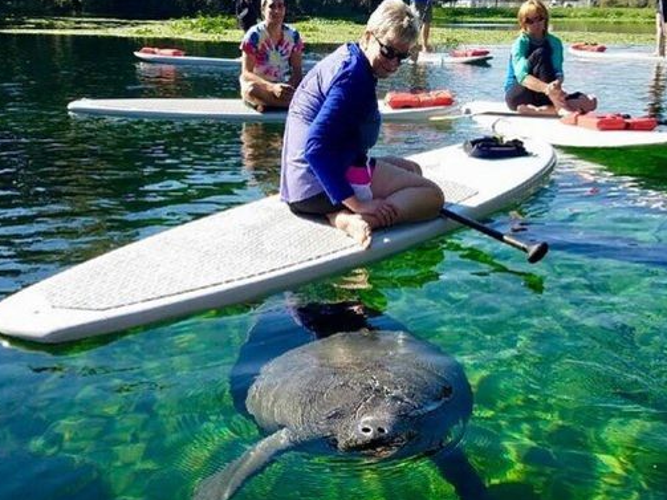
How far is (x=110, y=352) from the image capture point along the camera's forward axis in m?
4.60

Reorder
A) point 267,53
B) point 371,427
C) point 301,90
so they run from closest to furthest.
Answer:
point 371,427 < point 301,90 < point 267,53

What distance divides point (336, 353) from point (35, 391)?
151 cm

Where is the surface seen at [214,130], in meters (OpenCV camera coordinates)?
(-1.64, -1.65, 11.49)

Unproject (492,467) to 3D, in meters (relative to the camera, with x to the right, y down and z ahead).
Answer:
(0.68, 0.93, 3.51)

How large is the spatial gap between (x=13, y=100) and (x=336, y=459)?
12427mm

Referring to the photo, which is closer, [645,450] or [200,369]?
[645,450]

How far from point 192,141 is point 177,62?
32.0ft

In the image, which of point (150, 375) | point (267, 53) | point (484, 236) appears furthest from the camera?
point (267, 53)

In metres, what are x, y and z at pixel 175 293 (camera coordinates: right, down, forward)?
(-0.92, 0.26, 4.89)

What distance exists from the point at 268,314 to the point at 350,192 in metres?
1.01

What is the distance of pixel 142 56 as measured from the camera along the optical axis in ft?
65.8

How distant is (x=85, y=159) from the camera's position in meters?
9.61

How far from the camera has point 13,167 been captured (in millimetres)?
9142

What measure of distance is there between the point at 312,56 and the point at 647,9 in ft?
194

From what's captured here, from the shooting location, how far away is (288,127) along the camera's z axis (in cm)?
565

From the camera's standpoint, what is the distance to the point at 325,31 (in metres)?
34.6

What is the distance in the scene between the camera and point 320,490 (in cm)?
334

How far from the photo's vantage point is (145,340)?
4.74 m

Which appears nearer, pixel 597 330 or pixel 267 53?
pixel 597 330

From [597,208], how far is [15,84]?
12372 millimetres

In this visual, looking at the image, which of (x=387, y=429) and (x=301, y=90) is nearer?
(x=387, y=429)

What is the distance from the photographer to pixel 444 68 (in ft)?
65.1
